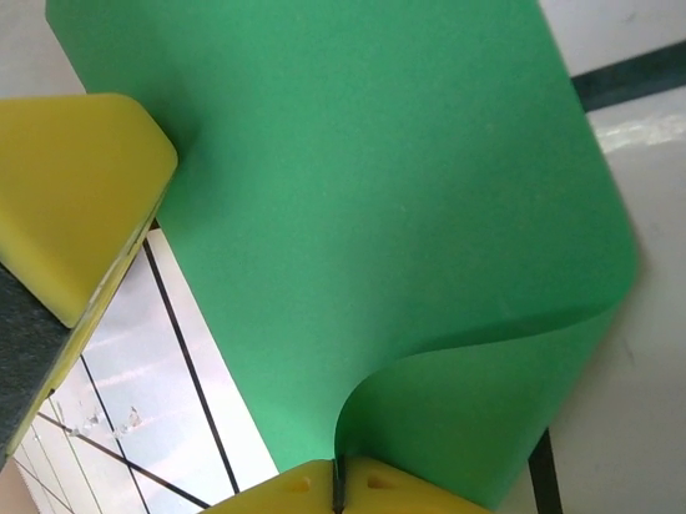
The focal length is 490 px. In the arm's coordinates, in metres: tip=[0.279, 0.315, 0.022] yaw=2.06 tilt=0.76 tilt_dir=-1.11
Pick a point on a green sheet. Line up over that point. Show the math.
Green sheet: pixel (394, 223)
Going straight down, the gripper lands at: (373, 458)
Error right in the image ~ 0.003 m
Error up in the image ~ 0.049 m
Image right, in the arm's axes = (cos(yaw), sin(yaw)) = (cos(2.06), sin(2.06)) = (-0.470, 0.883)
Image up, in the arm's axes = (-sin(yaw), cos(yaw)) = (-0.883, -0.470)
Move = error right * image right + error up * image up = 0.003 * (-0.470, 0.883) + 0.049 * (-0.883, -0.470) = (-0.045, -0.020) m
Target = tip + move = (0.279, 0.315) + (-0.045, -0.020) = (0.234, 0.295) m
Distance to move = sqrt((-0.045)**2 + (-0.020)**2) = 0.049 m
Lined up to begin with (within 0.02 m)? 0.049 >= 0.02, so no
